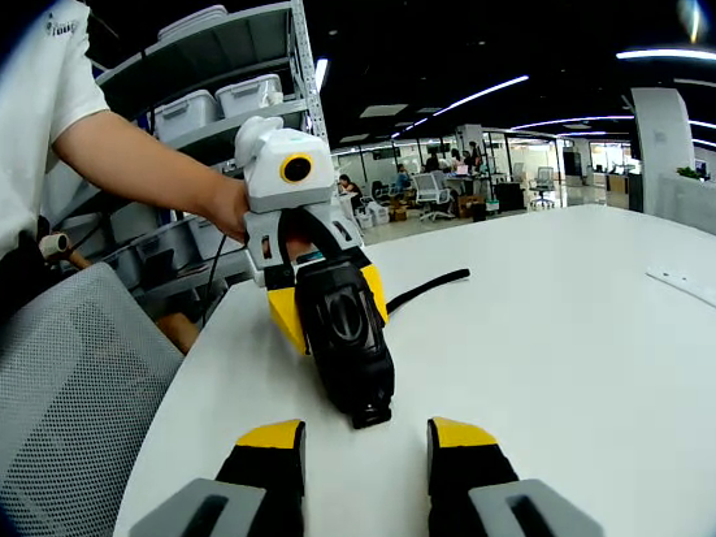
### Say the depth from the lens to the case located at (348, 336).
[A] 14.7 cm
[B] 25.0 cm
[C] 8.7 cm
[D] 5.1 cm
A

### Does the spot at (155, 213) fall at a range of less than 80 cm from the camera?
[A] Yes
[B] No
B

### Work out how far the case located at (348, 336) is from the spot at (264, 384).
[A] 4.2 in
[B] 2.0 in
A

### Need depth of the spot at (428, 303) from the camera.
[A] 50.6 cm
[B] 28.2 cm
B

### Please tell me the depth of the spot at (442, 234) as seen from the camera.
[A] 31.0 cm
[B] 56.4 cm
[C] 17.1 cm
B

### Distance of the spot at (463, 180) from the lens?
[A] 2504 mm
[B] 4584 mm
B

